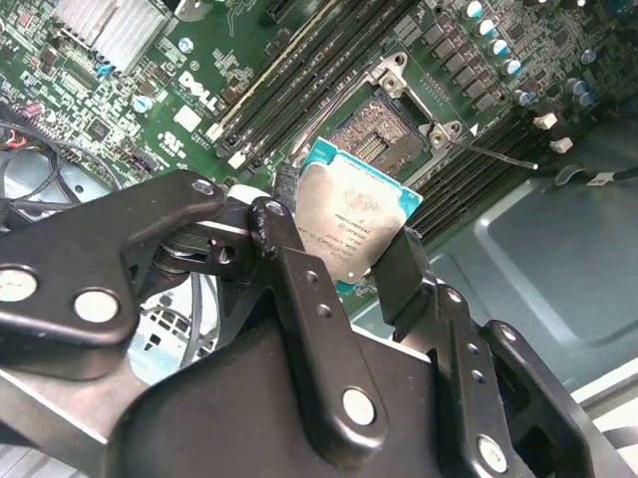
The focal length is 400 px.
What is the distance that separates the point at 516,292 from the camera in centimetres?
21.8

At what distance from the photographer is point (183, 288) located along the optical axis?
12.68 inches

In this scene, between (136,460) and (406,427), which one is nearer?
(136,460)

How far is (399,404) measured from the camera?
7.5 centimetres

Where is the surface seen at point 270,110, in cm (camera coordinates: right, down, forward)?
(-2.9, -7.8, 24.2)

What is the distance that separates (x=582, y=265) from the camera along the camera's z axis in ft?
0.66

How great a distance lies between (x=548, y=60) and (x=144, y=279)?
25.7cm

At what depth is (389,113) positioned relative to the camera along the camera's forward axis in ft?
0.80

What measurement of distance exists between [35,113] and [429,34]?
0.24 metres

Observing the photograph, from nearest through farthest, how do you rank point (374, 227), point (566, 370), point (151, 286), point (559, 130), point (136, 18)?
point (151, 286), point (374, 227), point (566, 370), point (136, 18), point (559, 130)

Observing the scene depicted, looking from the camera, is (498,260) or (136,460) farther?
(498,260)

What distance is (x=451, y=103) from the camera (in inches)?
9.66

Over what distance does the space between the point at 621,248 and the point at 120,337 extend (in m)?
0.22

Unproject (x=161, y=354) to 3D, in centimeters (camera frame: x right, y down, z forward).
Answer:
(-9.1, 6.8, 22.8)

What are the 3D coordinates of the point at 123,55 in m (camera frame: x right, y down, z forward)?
(-0.110, -0.103, 0.222)

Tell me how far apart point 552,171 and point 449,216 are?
72 millimetres

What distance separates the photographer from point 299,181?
0.451ft

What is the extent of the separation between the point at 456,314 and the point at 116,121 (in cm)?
23.5

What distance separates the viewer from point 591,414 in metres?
0.15

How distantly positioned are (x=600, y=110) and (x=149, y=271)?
28.3 cm

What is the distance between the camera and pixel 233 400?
2.37 inches

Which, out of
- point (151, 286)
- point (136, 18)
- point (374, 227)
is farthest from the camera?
point (136, 18)

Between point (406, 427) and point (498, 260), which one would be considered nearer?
point (406, 427)
